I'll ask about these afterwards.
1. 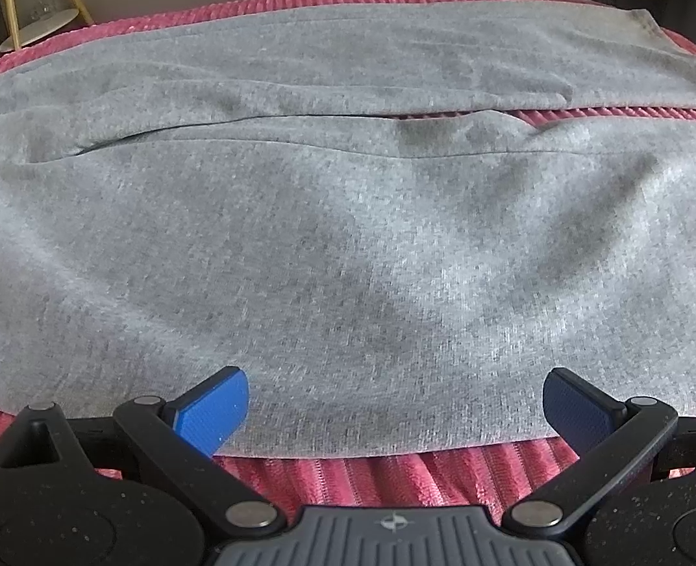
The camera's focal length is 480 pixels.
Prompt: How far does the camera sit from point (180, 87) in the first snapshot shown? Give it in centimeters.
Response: ~45.7 cm

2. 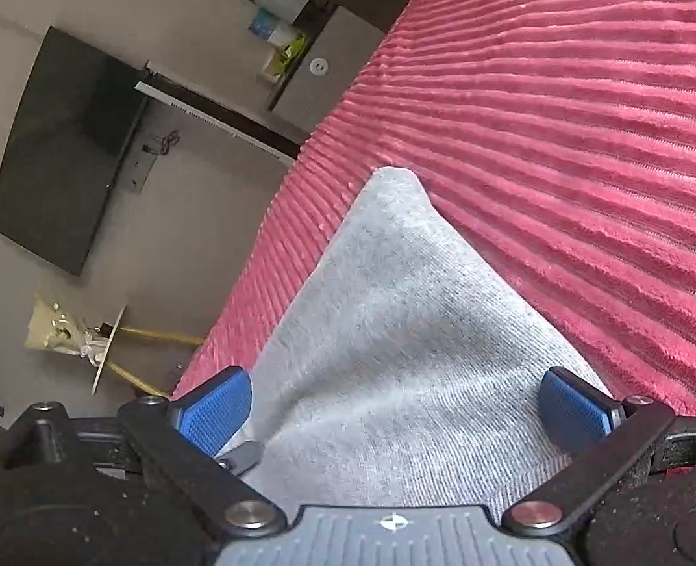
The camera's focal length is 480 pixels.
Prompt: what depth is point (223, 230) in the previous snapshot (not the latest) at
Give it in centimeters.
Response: ~35.6 cm

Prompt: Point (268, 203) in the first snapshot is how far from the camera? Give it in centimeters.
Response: ~36.6 cm

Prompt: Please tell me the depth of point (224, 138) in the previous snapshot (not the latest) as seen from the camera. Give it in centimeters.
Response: ~42.6 cm

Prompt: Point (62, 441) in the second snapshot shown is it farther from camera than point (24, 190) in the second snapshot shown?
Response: No

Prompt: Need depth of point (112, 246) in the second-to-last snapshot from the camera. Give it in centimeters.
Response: ~35.6 cm

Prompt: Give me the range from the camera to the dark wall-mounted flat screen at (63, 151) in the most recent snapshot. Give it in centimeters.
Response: ~222.3 cm

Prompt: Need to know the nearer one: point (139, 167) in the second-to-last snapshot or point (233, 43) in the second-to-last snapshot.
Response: Point (139, 167) in the second-to-last snapshot

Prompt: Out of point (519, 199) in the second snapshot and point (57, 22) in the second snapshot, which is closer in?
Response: Point (519, 199) in the second snapshot

